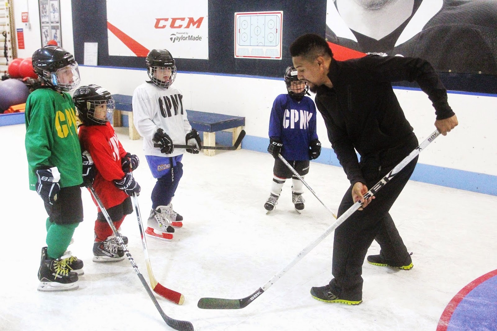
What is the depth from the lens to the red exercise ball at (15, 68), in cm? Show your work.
Edges: (16, 58), (16, 78)
True size parallel to the image plane ≈ 32.8 cm
Size in the image = 78 − 58 = 20 px
Focal length ≈ 450 px
Depth = focal length × true size ÷ size in the image = 450 × 32.8 ÷ 20 = 738.0 cm
